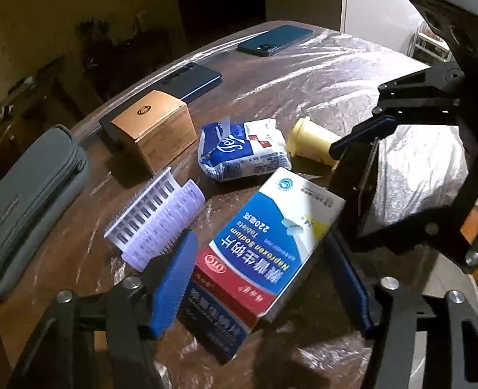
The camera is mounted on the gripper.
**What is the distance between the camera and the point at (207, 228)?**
6.7 inches

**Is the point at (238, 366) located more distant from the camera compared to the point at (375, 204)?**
no

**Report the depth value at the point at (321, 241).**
4.4 inches

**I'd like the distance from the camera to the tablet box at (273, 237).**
4.6 inches

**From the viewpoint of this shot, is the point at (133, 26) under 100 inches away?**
yes

